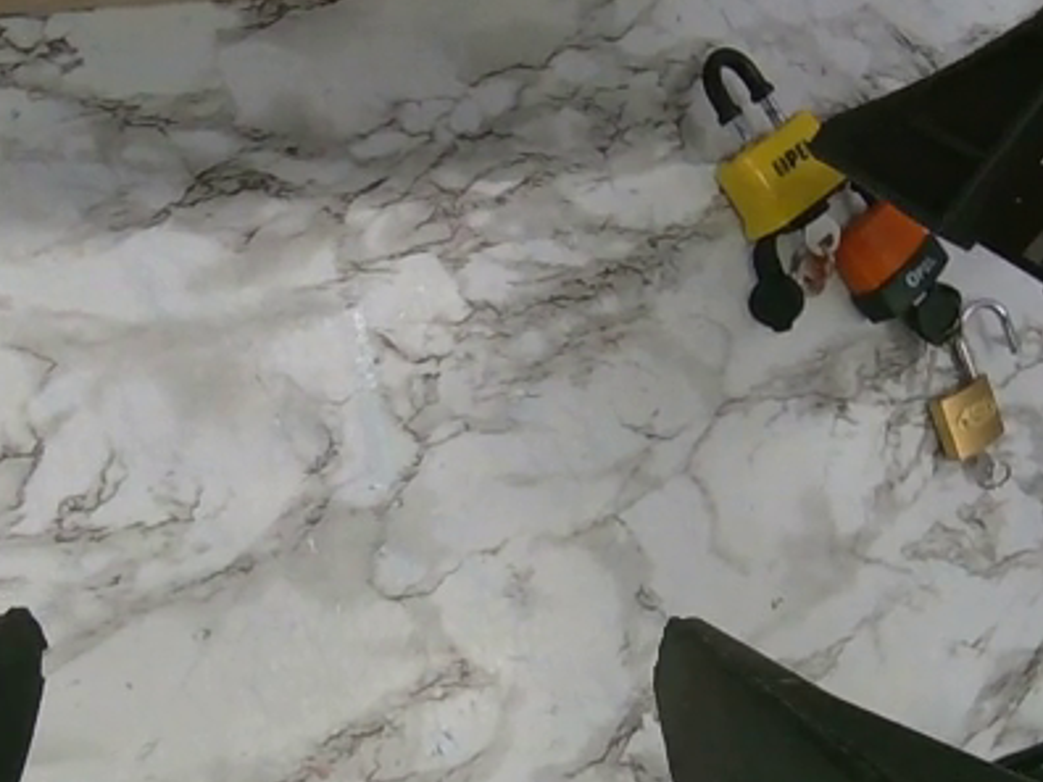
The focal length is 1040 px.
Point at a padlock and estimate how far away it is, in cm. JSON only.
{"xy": [773, 182], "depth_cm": 42.8}
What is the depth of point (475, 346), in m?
0.405
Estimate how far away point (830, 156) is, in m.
0.360
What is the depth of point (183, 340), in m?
0.362
